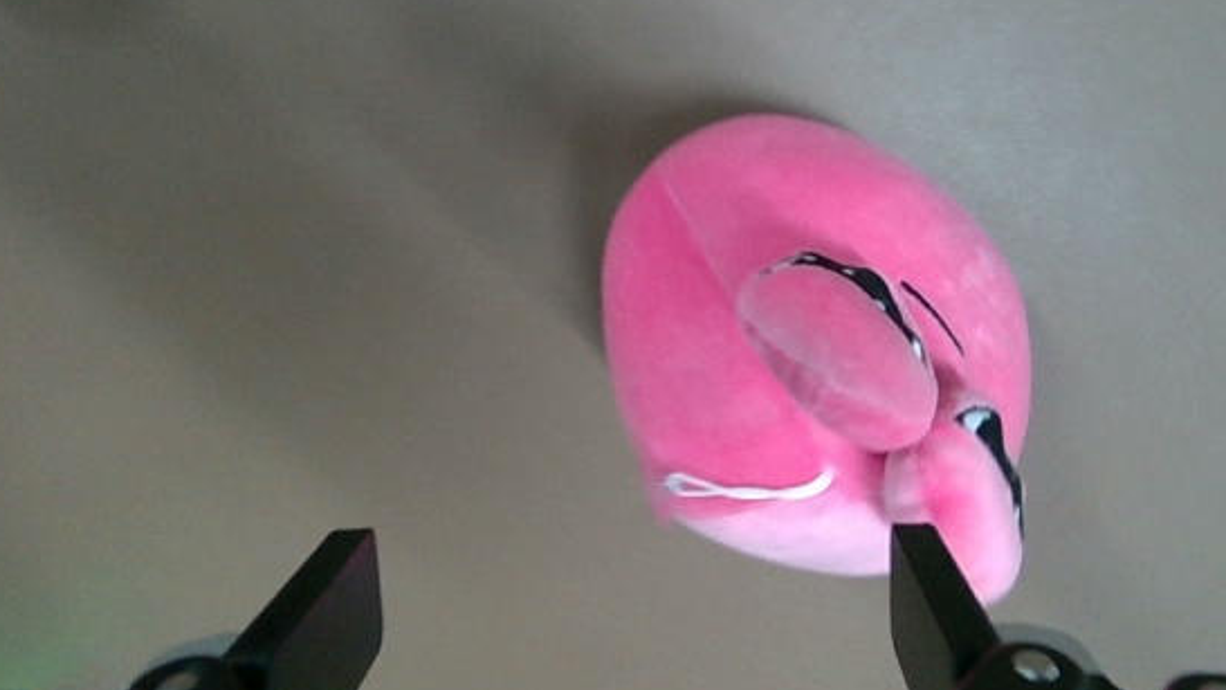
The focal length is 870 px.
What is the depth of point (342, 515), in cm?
45.1
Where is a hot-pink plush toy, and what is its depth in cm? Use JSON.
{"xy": [813, 320], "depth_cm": 21.5}
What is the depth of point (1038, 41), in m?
0.370
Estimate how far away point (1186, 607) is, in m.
0.408
